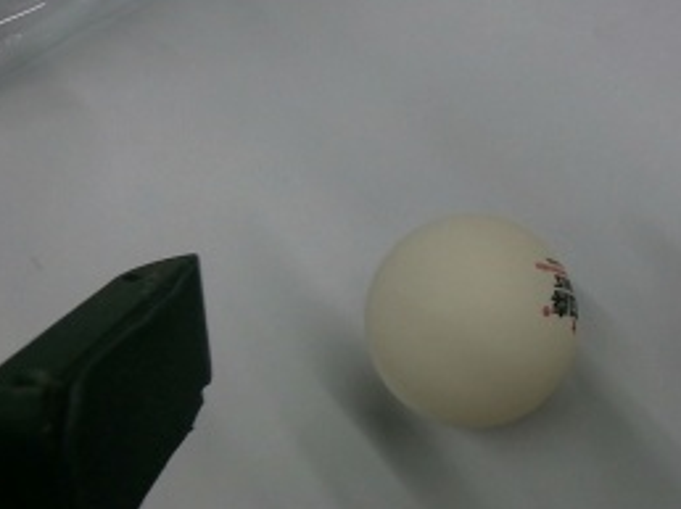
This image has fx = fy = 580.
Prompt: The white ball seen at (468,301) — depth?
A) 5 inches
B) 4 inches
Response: B

